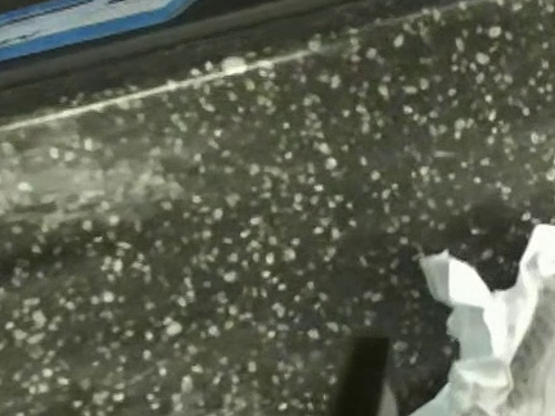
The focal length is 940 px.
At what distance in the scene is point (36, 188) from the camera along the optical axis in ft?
0.692

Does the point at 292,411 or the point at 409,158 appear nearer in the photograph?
the point at 409,158

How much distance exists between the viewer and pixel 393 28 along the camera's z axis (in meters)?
0.190

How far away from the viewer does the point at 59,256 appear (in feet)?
0.709

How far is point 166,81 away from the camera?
0.657 feet

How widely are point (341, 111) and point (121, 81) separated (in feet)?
0.148

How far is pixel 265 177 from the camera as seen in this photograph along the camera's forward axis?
0.671 ft

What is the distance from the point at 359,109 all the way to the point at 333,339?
55mm

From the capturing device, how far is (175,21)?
15.08 inches

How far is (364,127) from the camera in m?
0.198

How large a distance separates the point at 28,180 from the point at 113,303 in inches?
1.26

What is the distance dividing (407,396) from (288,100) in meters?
0.076

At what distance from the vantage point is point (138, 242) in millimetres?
213

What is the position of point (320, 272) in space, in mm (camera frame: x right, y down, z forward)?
(10, 14, 212)

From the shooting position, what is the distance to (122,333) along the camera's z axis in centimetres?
22.2

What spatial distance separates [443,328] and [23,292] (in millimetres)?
92

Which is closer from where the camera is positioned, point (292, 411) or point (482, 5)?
point (482, 5)

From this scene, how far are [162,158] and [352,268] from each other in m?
0.047

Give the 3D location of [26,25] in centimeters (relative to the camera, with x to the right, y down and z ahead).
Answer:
(-12.2, -9.1, 51.2)

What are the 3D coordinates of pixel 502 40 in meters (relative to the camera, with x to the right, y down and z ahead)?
(0.046, -0.034, 0.188)
